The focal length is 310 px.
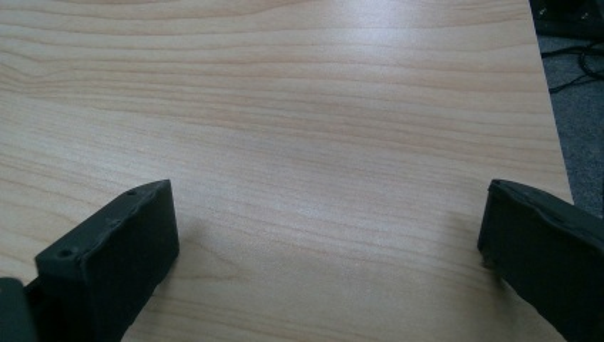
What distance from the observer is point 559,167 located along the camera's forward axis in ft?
0.354

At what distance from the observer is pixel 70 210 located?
10.3 centimetres

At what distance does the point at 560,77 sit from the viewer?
1001 mm

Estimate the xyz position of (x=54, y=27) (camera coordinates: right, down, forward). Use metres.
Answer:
(-0.115, -0.067, 0.143)

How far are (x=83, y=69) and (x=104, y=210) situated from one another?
9.8 cm

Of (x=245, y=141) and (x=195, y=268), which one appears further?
(x=245, y=141)

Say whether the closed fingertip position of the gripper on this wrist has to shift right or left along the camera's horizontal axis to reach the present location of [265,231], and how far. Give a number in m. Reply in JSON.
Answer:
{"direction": "left", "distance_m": 0.020}

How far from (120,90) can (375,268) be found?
0.119 m

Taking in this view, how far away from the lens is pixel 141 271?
68mm

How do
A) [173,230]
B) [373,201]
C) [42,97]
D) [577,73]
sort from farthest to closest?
[577,73], [42,97], [373,201], [173,230]

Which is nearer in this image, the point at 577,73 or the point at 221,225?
the point at 221,225

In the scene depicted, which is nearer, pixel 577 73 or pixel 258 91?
pixel 258 91

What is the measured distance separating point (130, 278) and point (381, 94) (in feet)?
0.342

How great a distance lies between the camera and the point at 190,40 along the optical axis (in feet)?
0.454

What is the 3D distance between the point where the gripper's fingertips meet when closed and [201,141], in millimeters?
49

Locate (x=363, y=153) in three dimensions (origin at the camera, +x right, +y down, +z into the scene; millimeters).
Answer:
(22, -6, 112)

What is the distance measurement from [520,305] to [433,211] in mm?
35

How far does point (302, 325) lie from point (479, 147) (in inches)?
3.40

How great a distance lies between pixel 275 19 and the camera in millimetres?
144

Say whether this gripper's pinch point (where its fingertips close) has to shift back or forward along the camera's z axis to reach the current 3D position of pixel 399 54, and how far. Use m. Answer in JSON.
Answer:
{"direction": "forward", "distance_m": 0.021}

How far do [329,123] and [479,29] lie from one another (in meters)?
0.087

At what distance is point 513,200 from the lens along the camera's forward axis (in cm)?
7.1

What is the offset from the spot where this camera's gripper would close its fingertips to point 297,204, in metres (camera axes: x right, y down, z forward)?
(-0.010, 0.005, -0.009)

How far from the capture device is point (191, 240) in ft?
0.321

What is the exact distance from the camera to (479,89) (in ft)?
0.408

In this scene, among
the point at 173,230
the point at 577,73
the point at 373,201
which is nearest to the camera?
the point at 173,230

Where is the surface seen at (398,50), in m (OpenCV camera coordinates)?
(0.042, -0.052, 0.135)
